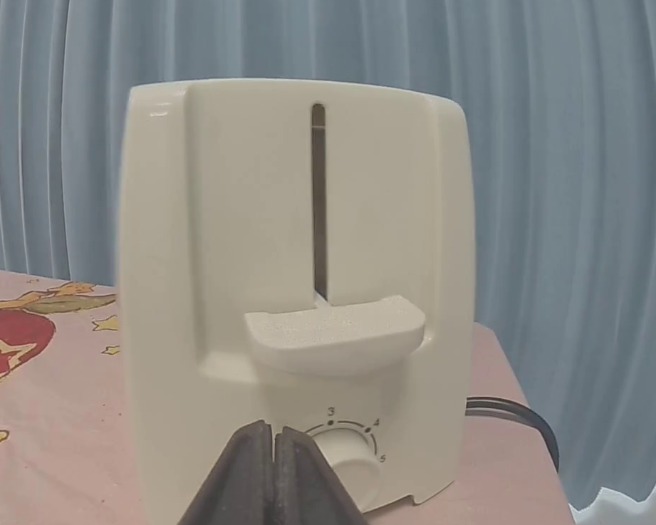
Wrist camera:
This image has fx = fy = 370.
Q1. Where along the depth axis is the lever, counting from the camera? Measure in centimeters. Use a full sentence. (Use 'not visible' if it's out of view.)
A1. Looking through the camera, the lever is about 9.7cm away.

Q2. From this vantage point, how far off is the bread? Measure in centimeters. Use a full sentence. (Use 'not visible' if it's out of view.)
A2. not visible

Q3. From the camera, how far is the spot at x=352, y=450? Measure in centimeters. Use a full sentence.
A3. The estimated depth of the spot at x=352, y=450 from the camera is 11.1cm.

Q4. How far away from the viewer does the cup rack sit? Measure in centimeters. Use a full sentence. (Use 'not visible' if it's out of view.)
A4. not visible

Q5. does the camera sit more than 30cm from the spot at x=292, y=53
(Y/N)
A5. Y

